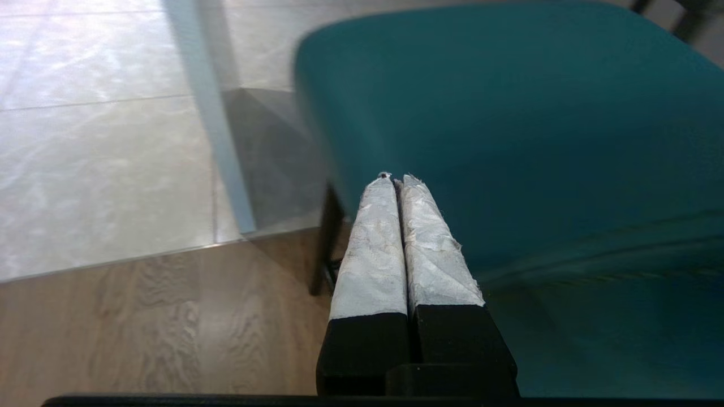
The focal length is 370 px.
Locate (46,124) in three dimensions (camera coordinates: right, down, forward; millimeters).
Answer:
(-971, -256, 1116)

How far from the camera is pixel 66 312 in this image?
30.95 inches

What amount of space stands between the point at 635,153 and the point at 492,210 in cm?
14.8

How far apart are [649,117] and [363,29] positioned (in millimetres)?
272

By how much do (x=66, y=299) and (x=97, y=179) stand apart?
356 millimetres

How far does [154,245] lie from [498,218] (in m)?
0.895

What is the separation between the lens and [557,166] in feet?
0.925

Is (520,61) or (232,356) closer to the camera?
(520,61)

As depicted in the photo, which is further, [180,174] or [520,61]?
[180,174]

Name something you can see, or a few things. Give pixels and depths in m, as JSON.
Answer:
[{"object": "teal stool", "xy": [509, 142], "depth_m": 0.295}]

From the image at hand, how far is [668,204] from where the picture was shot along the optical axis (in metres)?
0.267

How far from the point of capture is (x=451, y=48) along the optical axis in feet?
1.197

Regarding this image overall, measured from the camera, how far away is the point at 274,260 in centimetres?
91.2

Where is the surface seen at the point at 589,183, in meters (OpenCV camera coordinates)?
(0.168, -0.018, 0.271)

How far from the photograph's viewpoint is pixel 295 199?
3.382 feet

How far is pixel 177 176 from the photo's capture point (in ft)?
3.425

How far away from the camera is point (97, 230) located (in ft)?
2.982

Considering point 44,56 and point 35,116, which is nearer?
point 35,116
